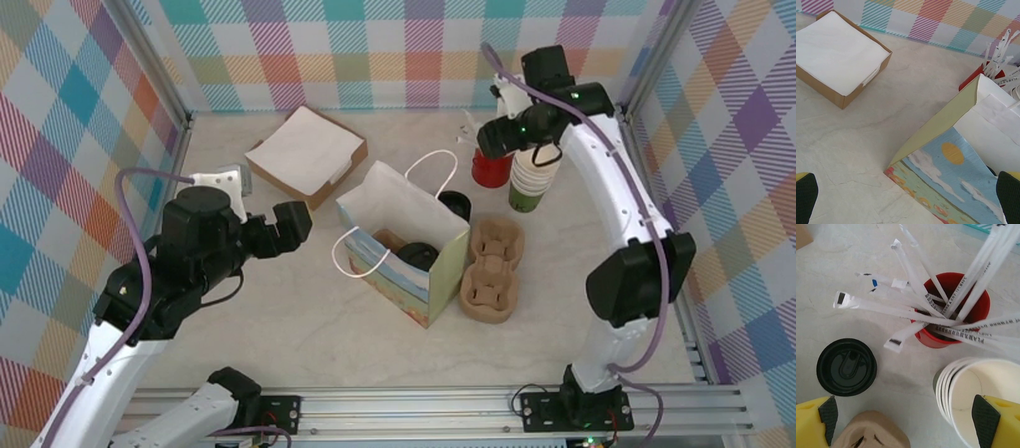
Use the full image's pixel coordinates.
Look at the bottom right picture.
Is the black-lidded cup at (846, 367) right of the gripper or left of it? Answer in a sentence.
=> The side of the gripper that the black-lidded cup at (846, 367) is on is the left.
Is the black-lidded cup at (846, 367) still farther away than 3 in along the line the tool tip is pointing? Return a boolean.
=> True
